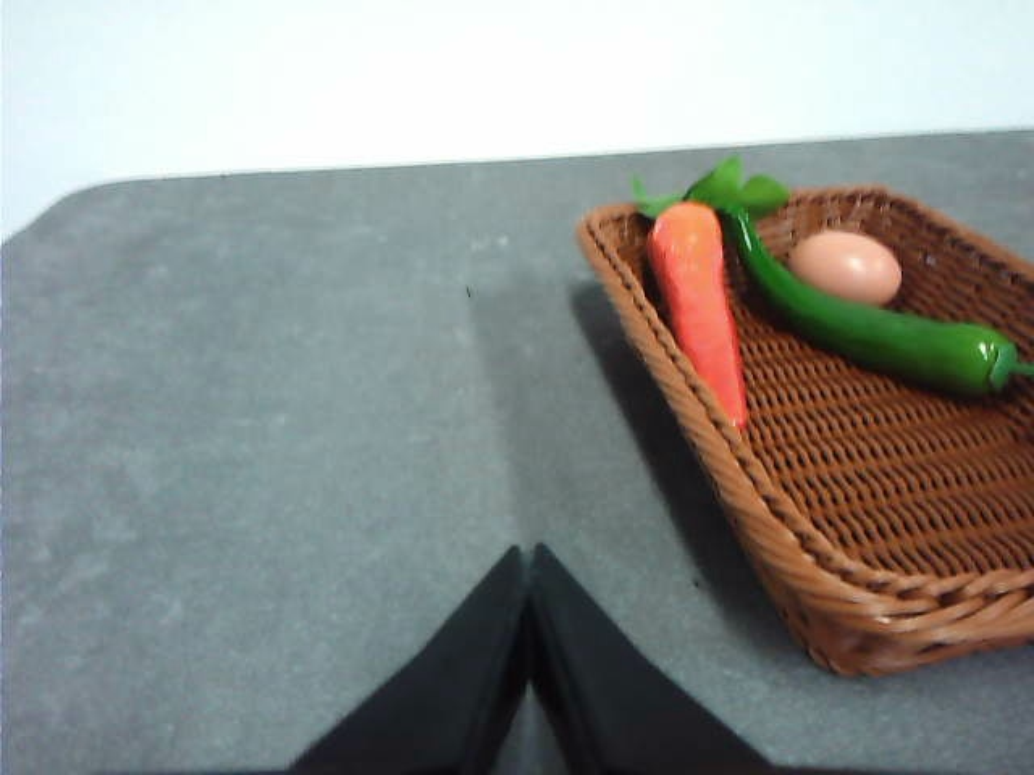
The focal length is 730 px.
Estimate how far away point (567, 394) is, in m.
0.380
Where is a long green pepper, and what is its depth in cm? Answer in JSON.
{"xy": [873, 333], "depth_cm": 35.5}
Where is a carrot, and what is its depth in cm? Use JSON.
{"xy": [700, 299], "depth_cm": 35.9}
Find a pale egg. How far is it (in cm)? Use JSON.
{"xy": [845, 265], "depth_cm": 39.5}
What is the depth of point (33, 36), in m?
0.622
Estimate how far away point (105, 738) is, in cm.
22.8
